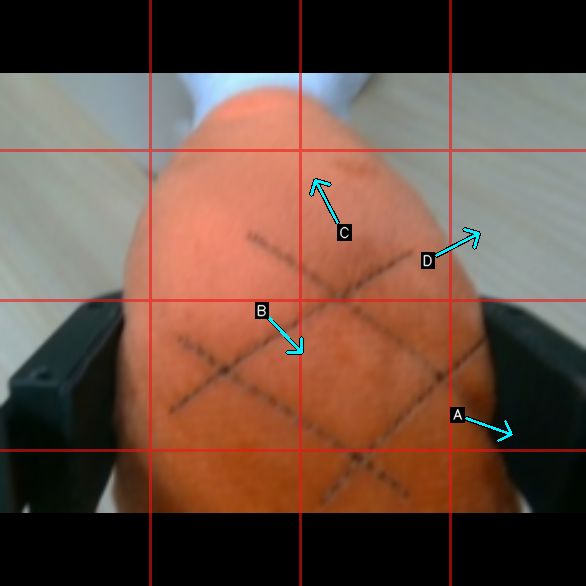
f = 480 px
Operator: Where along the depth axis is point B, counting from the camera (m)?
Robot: 0.070 m
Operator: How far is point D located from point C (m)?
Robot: 0.181 m
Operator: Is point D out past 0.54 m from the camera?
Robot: No
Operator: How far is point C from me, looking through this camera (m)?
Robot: 0.081 m
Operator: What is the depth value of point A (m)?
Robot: 0.080 m
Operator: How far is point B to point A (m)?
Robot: 0.037 m
